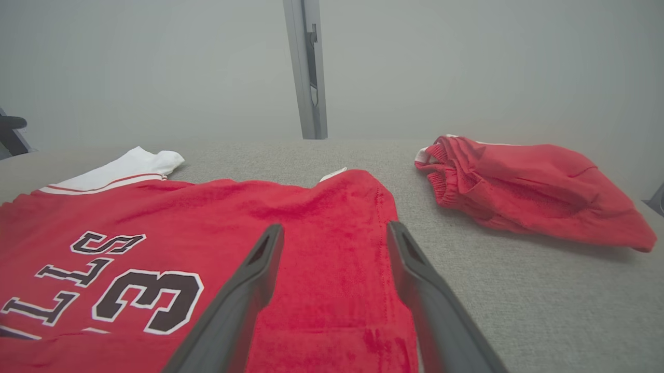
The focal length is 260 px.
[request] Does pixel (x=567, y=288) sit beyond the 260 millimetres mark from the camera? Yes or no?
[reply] No
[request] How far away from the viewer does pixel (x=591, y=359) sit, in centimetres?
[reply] About 13.5 centimetres
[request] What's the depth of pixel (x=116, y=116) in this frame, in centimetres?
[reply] About 71.1 centimetres
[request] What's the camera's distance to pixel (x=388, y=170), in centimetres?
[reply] About 29.7 centimetres
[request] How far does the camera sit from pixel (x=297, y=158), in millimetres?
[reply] About 339 millimetres
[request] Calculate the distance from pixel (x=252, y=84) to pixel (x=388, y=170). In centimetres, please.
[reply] About 48.7 centimetres
